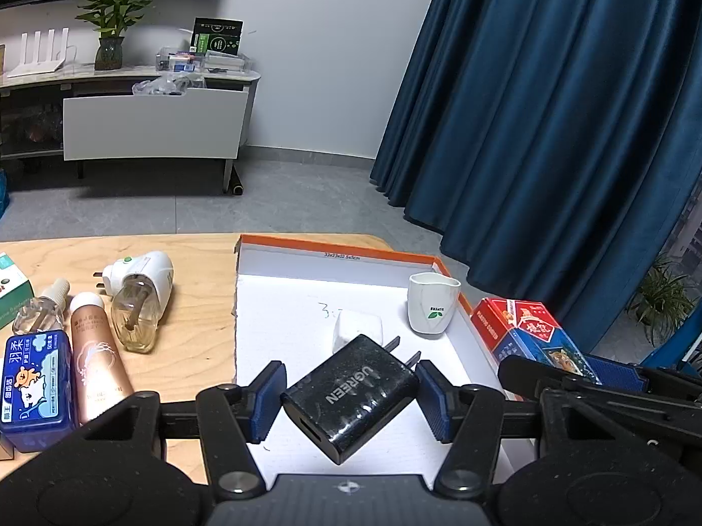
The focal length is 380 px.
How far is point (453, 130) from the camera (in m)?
1.30
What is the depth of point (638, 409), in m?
0.10
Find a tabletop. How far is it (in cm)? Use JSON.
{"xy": [191, 262], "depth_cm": 37.6}
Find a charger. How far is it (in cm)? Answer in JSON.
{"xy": [353, 398], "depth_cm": 13.2}
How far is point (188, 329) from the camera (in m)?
0.30
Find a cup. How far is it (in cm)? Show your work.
Location: (432, 304)
Endpoints: (428, 336), (436, 272)
Span in pixels = √((436 - 428)² + (336 - 272)²) = 64 px
True span ≈ 6.6 cm
Depth = focal length · true span / span in pixels = 380 · 6.6 / 64 = 39.2 cm
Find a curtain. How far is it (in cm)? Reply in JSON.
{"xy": [579, 116], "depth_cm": 87.9}
